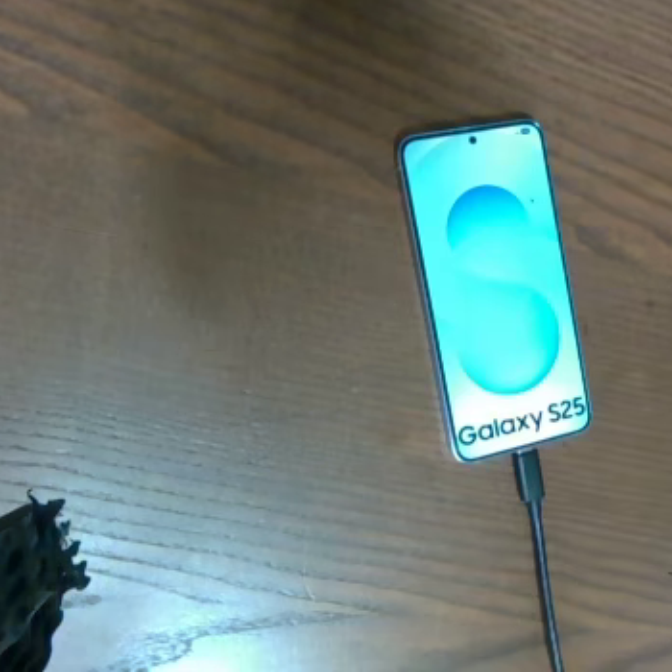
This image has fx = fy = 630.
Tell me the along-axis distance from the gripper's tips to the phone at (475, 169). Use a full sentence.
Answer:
Moving straight along its axis, the tool tip reaches the level of the phone after 0.21 m.
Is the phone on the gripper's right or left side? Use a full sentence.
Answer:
In this image, the phone sits on the gripper's right.
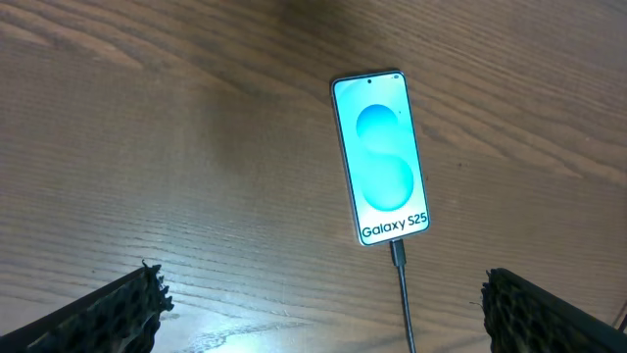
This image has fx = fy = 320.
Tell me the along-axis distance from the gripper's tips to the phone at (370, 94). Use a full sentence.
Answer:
Moving straight along its axis, the tool tip reaches the level of the phone after 0.21 m.
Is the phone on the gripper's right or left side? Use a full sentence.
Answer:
In this image, the phone sits on the gripper's right.
